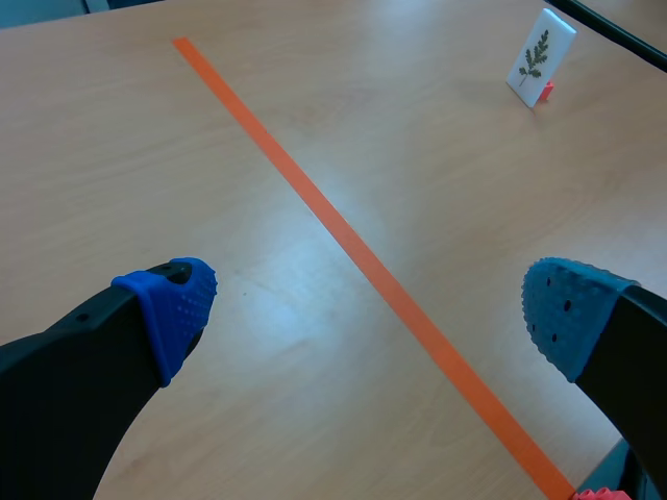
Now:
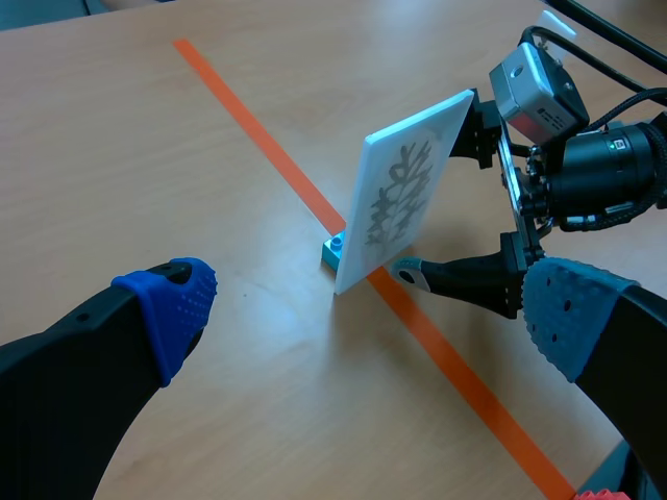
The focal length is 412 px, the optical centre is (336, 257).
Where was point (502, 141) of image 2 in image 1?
moved
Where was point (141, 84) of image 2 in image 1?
[140, 83]
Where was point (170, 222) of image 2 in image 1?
[170, 221]
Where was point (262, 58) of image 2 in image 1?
[261, 57]
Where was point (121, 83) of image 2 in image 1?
[120, 82]
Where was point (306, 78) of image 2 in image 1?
[306, 77]
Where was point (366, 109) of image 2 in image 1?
[365, 109]
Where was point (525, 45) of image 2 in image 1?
moved
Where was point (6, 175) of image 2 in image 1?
[5, 173]
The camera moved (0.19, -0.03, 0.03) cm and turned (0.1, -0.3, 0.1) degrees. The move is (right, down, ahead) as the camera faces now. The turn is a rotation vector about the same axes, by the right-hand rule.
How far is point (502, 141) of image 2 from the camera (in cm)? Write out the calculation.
Match in image 1: it moved, so can't triangulate
Depth ≈ 27.3 cm
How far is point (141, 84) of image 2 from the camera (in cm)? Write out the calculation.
Match in image 1: (140, 83)
Lens distortion: small
Without the rotation = (140, 83) rotated by (-0.1, 0.3, -0.1) degrees = (142, 85)
Parallax in x = 142 − 141 = 1 px, too small to triangulate
Depth ≈ 41.7 cm
